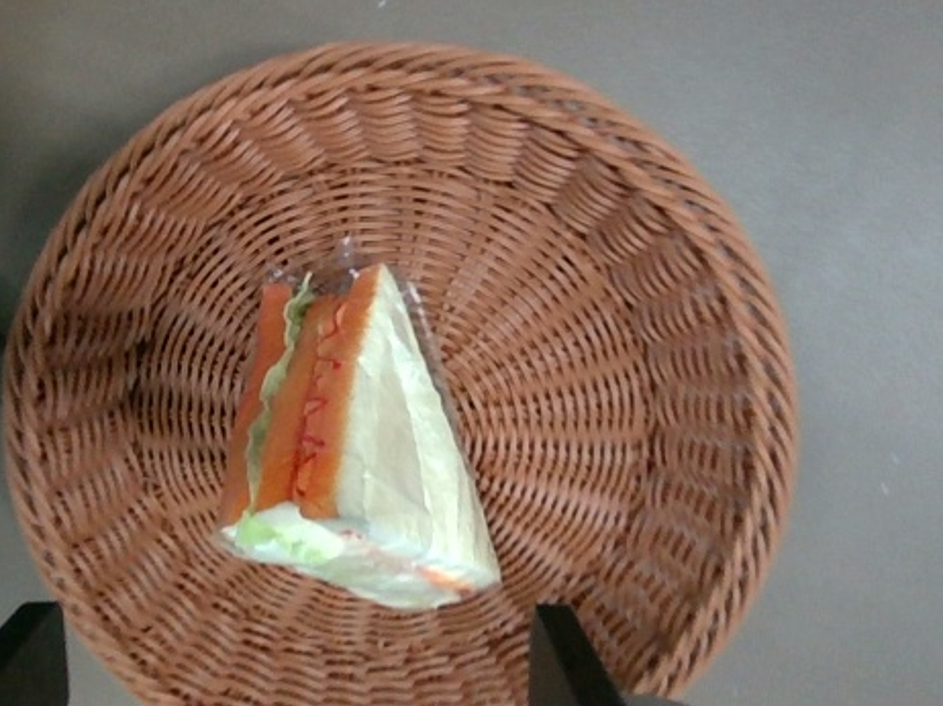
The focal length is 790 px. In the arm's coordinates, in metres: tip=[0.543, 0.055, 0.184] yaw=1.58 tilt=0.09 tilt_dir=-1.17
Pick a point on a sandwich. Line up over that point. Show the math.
Sandwich: pixel (350, 486)
Going straight down, the gripper lands at: (330, 523)
Gap right in the picture ≈ 0.004 m
Gap up in the picture ≈ 0.007 m
Picture right, in the arm's axes = (cos(yaw), sin(yaw)) = (cos(1.58), sin(1.58)) = (-0.009, 1.000)
Picture up, in the arm's axes = (-sin(yaw), cos(yaw)) = (-1.000, -0.009)
Move = gap right × picture right + gap up × picture up = 0.004 × (-0.009, 1.000) + 0.007 × (-1.000, -0.009) = (-0.007, 0.004) m
Goal = tip + move = (0.543, 0.055) + (-0.007, 0.004) = (0.536, 0.059) m
Distance to move = √((-0.007)² + 0.004²) = 0.008 m
Lined up before moving (within 0.02 m)? 0.008 < 0.02, so yes
